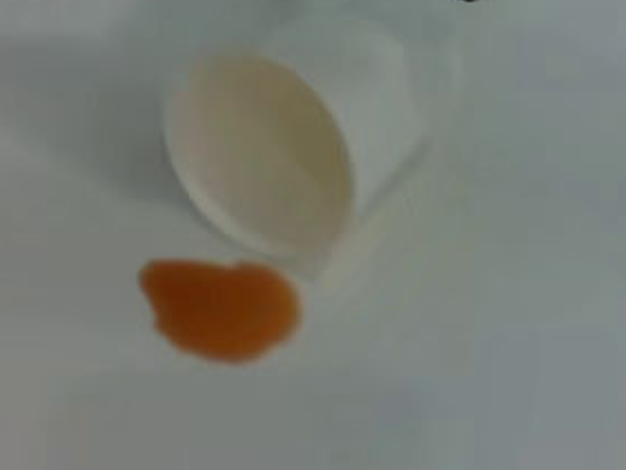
the stain camera range (centimetres):
41.1
the stain physical width (centimetres):
4.4
